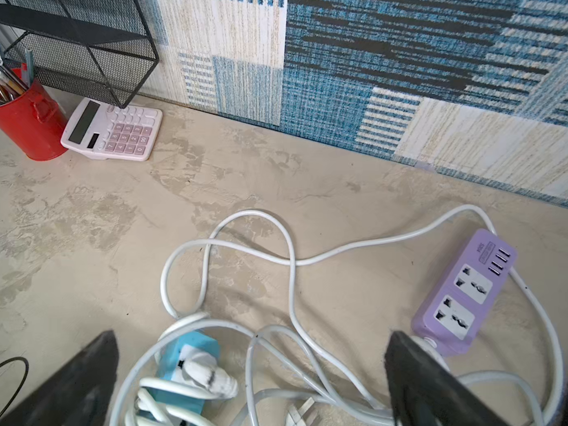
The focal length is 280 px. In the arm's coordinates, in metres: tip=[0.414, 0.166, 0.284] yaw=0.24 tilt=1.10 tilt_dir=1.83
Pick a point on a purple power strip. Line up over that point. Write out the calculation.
Purple power strip: at (451, 314)
Spot straight below the gripper: (264, 395)
Offset right in the image ~ 0.216 m
Offset up in the image ~ 0.072 m
Image right, in the arm's axes = (cos(yaw), sin(yaw)) = (cos(0.24), sin(0.24)) = (0.971, 0.238)
Image up, in the arm's axes = (-sin(yaw), cos(yaw)) = (-0.238, 0.971)
Move = offset right * image right + offset up * image up = 0.216 * (0.971, 0.238) + 0.072 * (-0.238, 0.971) = (0.193, 0.121) m
Goal = tip + move = (0.414, 0.166) + (0.193, 0.121) = (0.607, 0.287) m
Distance to move = sqrt(0.193**2 + 0.121**2) = 0.228 m
Lined up before moving (within 0.02 m)? 0.228 >= 0.02, so no
